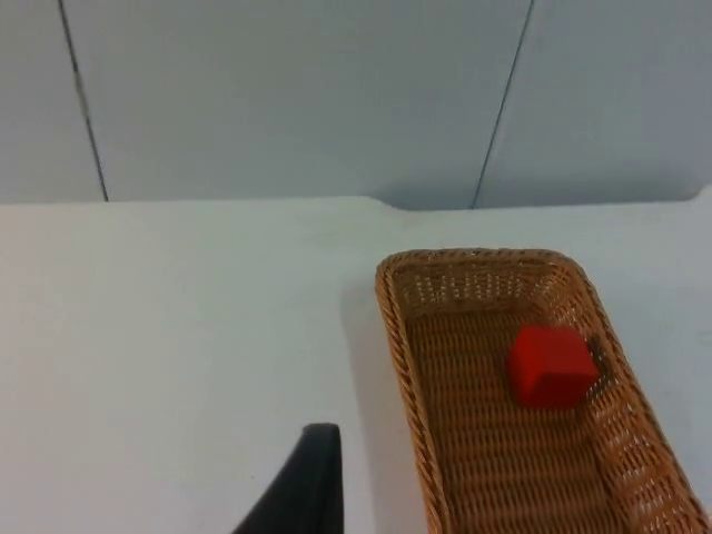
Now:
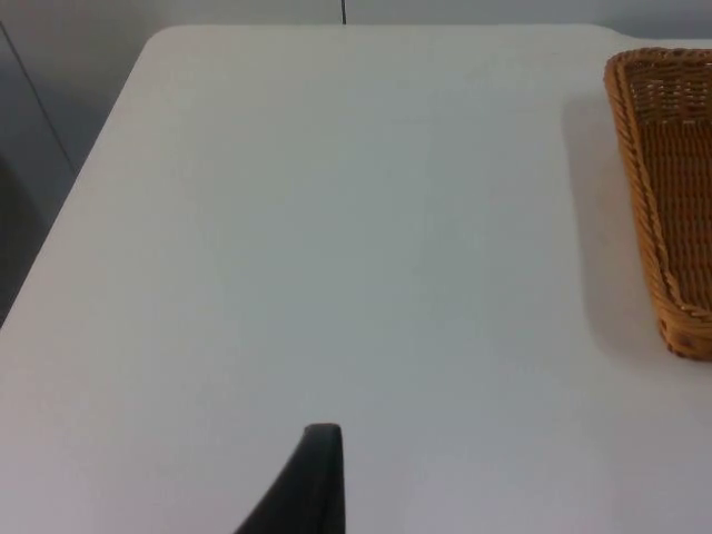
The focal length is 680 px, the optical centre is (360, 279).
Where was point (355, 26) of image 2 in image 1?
[119, 203]
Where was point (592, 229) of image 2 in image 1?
[378, 450]
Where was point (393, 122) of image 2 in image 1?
[166, 330]
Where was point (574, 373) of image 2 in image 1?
out of view
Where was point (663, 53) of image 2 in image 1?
[428, 255]
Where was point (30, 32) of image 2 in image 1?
out of view
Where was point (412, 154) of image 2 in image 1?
[188, 370]
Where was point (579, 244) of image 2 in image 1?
[366, 470]
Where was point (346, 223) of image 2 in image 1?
[114, 476]
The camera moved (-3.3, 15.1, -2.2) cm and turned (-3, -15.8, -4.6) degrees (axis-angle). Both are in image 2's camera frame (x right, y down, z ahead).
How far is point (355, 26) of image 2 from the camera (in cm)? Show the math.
Match in image 1: (119, 203)
Lens distortion: small
Corrected for the turn = (119, 203) rotated by (3, 15.8, 4.6) degrees = (322, 161)
Disparity in y = 161 - 26 = 135 px
Pixels from centre = 161 - 279 = -118 px
Depth = (focal length × move down - pixels from centre × move ahead) / disparity = (680 × 15.1 - (-118) × (-2.2)) / 135 = (10268 - 259.6) / 135 = 10008.4 / 135 = 74.1 cm
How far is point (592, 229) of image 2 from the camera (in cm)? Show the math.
Match in image 1: (378, 450)
Lens distortion: small
Corrected for the turn = (378, 450) rotated by (3, 15.8, 4.6) degrees = (557, 428)
Disparity in y = 428 - 229 = 199 px
Pixels from centre = 428 - 279 = 149 px
Depth = (focal length × move down - pixels from centre × move ahead) / disparity = (680 × 15.1 - 149 × (-2.2)) / 199 = (10268 - (-327.8)) / 199 = 10595.8 / 199 = 53.2 cm
